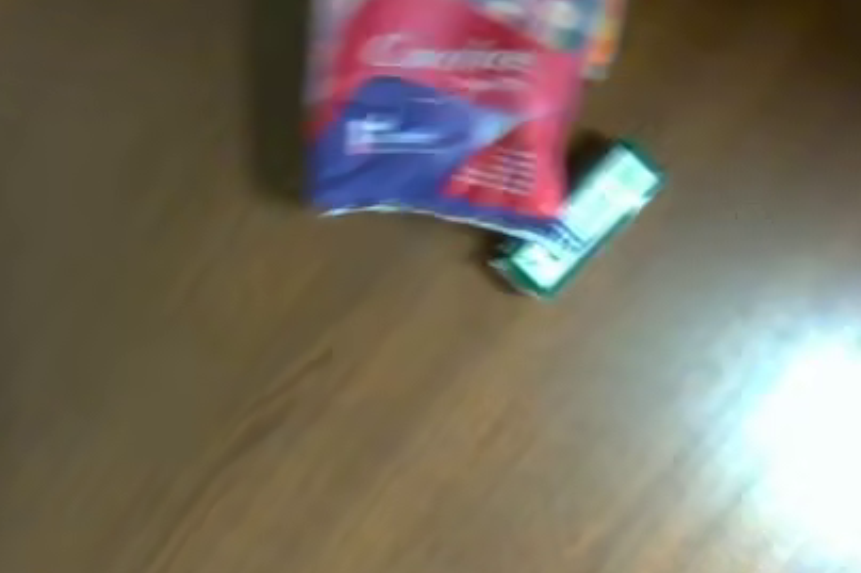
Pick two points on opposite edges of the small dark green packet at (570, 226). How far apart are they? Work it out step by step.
Actual size ≈ 9.6 cm
Edges: (510, 285), (642, 157)
Size in pixels = √((642 - 510)² + (285 - 157)²) = 184 px
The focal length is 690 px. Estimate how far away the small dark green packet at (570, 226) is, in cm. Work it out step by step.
Distance from the camera = focal length · actual size / size in pixels = 690 · 9.6 / 184 = 36.0 cm
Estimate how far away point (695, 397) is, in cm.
40.5
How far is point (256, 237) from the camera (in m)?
0.41
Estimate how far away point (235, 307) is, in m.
0.41
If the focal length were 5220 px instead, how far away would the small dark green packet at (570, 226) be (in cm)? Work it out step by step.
Distance from the camera = focal length · actual size / size in pixels = 5220 · 9.6 / 184 = 272.3 cm
